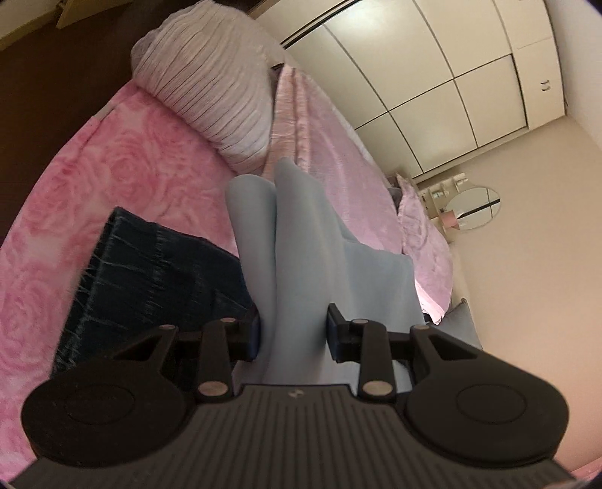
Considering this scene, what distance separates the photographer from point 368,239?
30.54 inches

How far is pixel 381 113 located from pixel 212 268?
2232 millimetres

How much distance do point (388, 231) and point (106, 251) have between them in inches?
33.02

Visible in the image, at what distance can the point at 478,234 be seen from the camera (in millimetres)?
2003

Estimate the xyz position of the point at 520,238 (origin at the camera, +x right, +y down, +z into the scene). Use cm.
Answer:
(184.2, -0.5, 171.9)

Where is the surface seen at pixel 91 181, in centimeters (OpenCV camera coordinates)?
(-28.3, -8.1, 30.9)

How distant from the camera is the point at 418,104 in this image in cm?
194.7

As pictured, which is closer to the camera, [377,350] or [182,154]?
[377,350]

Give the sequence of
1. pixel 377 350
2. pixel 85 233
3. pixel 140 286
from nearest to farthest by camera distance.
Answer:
1. pixel 377 350
2. pixel 140 286
3. pixel 85 233

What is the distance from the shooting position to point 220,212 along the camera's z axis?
52.1cm

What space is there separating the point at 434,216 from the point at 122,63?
257.9 centimetres

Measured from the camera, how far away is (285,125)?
559 mm

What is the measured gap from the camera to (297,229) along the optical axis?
14.9 cm

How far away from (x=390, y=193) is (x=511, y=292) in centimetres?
144.7

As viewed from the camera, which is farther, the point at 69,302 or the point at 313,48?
the point at 313,48

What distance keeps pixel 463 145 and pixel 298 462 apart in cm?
292.1

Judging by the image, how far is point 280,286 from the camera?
135 mm

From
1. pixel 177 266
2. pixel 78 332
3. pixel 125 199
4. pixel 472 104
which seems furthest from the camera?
pixel 472 104

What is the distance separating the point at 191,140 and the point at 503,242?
2.334 meters

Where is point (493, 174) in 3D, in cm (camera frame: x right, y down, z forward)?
(188.9, -61.0, 209.0)

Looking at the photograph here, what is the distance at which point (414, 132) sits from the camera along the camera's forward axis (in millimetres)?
2194

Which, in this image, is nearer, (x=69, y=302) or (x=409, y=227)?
(x=69, y=302)

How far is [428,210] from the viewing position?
94.33 inches
